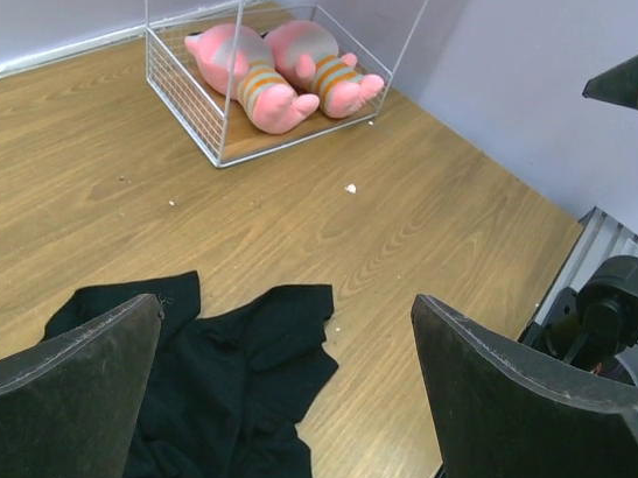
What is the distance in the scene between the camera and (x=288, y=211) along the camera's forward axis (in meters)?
0.580

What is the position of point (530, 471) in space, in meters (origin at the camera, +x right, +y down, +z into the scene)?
(0.034, 0.038, 0.074)

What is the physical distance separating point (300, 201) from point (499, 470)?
1.716 ft

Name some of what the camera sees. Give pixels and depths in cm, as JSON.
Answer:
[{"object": "crumpled black garment", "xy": [217, 405], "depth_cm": 37.6}]

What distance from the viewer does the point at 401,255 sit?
0.589m

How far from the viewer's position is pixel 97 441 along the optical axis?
10.3cm

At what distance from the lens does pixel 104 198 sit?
1.688ft

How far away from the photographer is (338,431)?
1.419 ft

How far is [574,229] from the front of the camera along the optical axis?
72.3cm

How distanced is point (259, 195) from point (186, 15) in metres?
0.419

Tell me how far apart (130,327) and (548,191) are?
31.74 inches

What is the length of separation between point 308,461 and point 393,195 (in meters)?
0.384

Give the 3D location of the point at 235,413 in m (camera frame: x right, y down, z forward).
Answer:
(-0.070, 0.145, 0.373)

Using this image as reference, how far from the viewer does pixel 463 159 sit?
752 mm

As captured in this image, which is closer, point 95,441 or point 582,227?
point 95,441

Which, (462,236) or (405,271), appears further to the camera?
(462,236)

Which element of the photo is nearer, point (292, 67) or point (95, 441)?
point (95, 441)

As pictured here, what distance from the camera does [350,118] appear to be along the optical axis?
722mm
